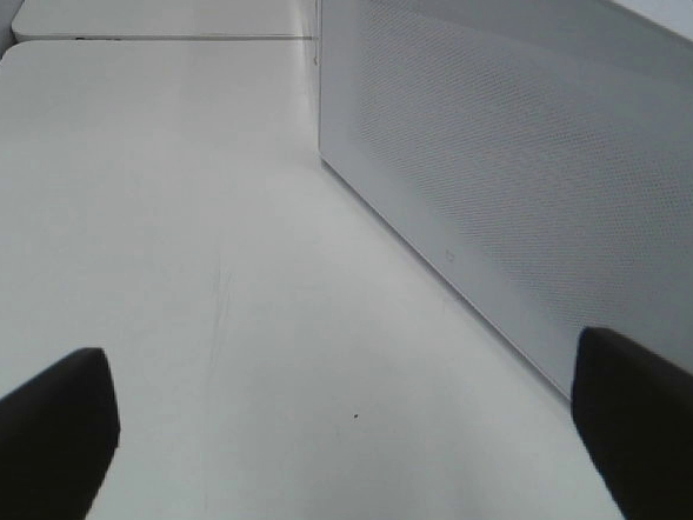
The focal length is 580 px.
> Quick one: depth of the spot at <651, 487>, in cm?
around 9.8 centimeters
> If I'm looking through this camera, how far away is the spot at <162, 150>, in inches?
around 22.2 inches
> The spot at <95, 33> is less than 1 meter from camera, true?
yep
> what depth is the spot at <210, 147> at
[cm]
around 56.8 centimeters
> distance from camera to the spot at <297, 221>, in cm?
around 51.4 centimeters
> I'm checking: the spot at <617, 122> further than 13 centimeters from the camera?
yep
